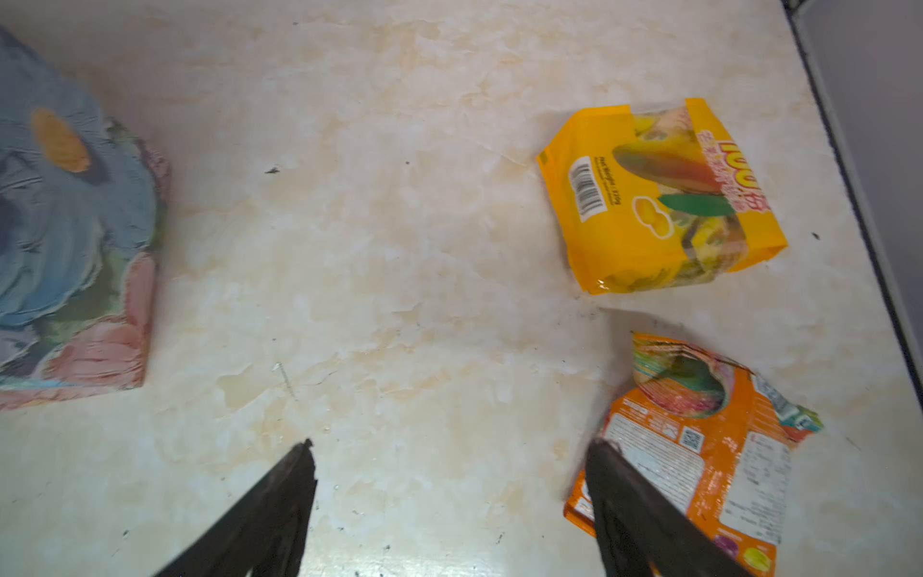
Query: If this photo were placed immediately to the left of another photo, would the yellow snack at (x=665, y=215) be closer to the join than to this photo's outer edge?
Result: Yes.
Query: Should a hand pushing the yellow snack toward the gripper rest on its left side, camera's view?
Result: No.
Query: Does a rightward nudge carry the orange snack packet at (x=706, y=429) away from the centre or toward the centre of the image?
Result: Away from the centre.
